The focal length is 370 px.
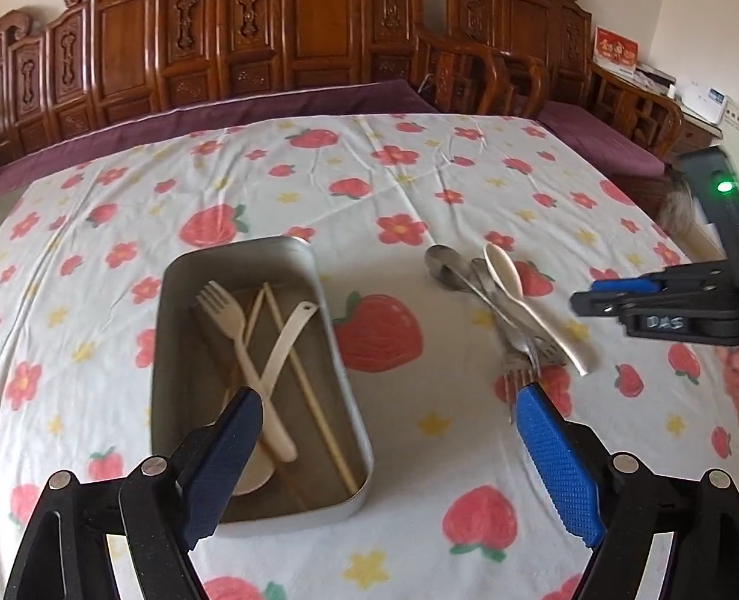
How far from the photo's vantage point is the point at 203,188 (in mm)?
434

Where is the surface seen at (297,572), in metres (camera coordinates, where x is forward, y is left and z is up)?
(0.173, 0.045, -0.161)

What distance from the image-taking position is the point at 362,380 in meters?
0.267

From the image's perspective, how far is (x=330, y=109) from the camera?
36.37 inches

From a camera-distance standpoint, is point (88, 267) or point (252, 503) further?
point (88, 267)

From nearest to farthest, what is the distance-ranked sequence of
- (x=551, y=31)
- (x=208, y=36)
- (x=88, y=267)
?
(x=88, y=267) → (x=208, y=36) → (x=551, y=31)

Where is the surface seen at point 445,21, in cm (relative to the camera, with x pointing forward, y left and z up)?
(104.7, -26.1, 101.4)

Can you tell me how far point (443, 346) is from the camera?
29.0 centimetres

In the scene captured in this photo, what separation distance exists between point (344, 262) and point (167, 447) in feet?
0.748

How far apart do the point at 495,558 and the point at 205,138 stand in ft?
2.207

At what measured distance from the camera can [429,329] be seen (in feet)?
0.986

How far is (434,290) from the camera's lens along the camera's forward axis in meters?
0.330

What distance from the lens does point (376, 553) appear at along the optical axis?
184mm

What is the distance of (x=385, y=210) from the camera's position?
0.411 metres

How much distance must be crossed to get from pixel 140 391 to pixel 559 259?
0.427 m

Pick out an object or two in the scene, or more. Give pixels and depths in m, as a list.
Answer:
- grey metal tray (175, 314): 0.261 m
- cream spoon (518, 290): 0.332 m
- carved wooden bench (282, 21): 0.932 m
- cream fork (231, 330): 0.271 m
- metal spoon (445, 263): 0.338 m

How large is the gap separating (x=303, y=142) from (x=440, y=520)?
525mm

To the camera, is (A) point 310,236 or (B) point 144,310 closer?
(B) point 144,310
